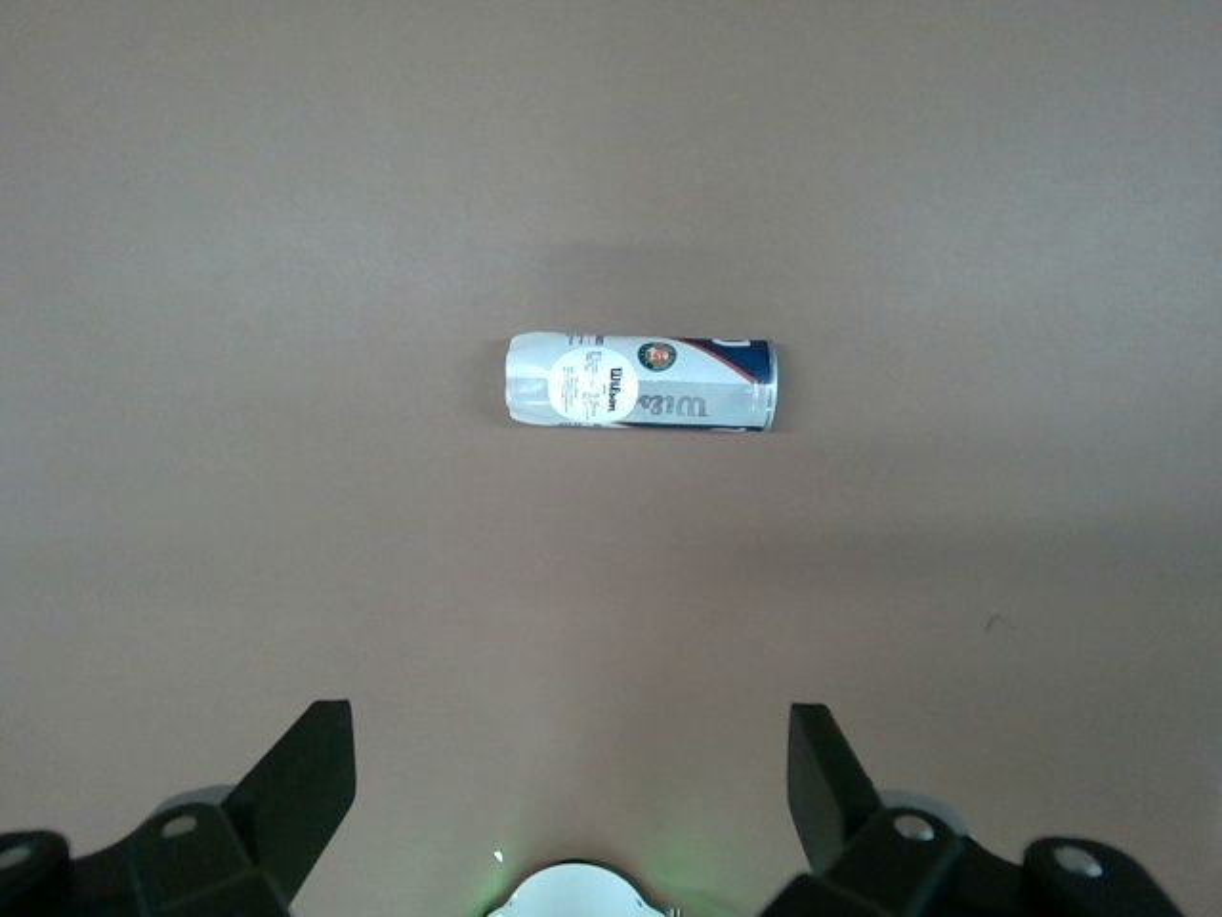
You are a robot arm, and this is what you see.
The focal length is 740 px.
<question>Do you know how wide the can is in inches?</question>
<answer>2.8 inches</answer>
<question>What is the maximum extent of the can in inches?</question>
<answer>8.2 inches</answer>
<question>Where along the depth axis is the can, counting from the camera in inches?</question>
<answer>22.4 inches</answer>
